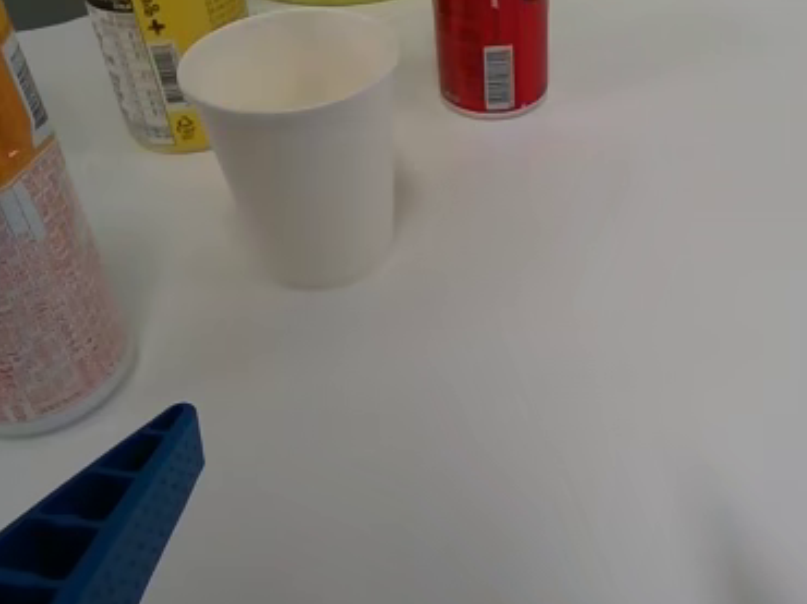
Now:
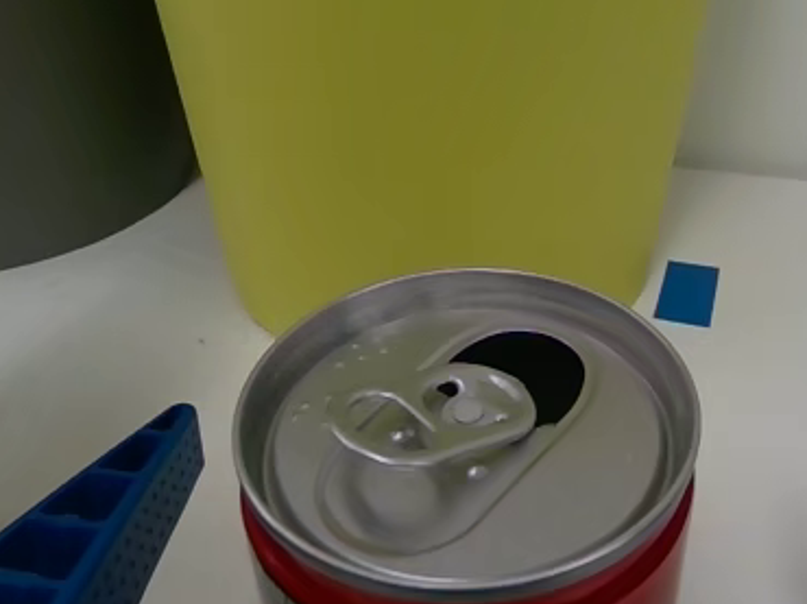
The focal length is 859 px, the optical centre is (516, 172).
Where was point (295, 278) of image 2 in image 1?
out of view
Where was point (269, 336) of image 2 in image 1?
[287, 5]
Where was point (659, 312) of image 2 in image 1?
out of view
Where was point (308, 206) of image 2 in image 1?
out of view
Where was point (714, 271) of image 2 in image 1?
out of view
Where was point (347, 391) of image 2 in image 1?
out of view
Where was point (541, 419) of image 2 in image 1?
out of view
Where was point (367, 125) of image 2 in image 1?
out of view
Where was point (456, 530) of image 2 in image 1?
out of view
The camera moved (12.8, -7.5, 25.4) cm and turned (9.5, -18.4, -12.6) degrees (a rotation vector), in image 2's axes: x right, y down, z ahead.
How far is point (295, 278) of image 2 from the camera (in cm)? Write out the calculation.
Match in image 1: out of view, so can't triangulate
Depth ≈ 25.7 cm
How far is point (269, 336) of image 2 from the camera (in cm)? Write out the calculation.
Match in image 1: (287, 5)
Lens distortion: small
With the camera's turn undone = (287, 5) rotated by (-9.5, 18.4, 12.6) degrees = (593, 138)
Disparity in x = 593 - 269 = 324 px
Pixels from centre = 593 - 516 = 77 px
Depth = (focal length * move right - pixels from centre * move ahead) / disparity = (859 * 12.8 - 77 * 25.4) / 324 = (10995.2 - 1955.8) / 324 = 9039.4 / 324 = 27.9 cm
